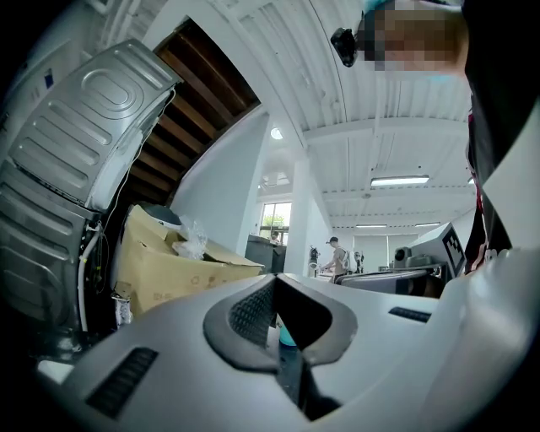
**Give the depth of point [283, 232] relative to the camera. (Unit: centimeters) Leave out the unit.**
340

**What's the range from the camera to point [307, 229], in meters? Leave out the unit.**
1.56

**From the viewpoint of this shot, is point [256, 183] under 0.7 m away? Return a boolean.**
False

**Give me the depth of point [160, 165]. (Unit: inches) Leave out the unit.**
56

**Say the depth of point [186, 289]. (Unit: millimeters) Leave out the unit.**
328

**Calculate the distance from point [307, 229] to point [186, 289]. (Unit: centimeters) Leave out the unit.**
143

